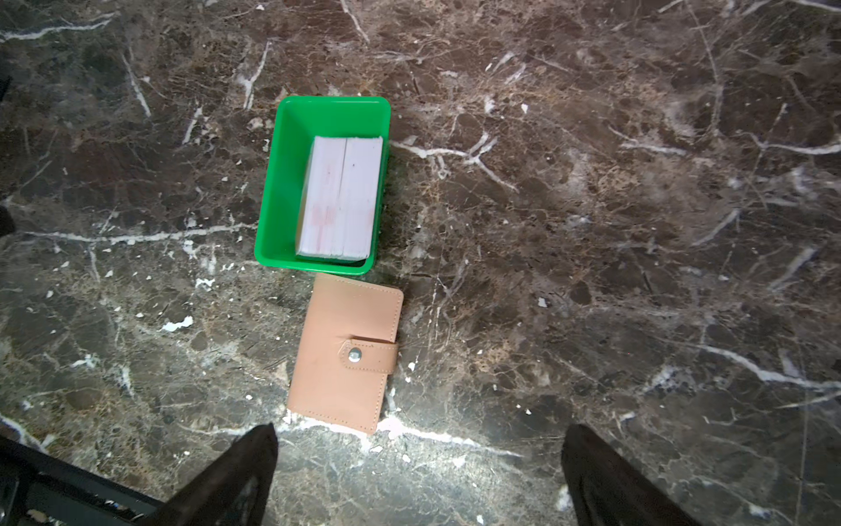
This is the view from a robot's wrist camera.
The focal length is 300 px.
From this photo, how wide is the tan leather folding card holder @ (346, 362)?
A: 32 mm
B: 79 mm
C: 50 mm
B
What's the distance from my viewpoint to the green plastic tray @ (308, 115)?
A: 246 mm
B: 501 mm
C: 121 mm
A
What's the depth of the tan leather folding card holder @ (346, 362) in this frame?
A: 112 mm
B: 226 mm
B
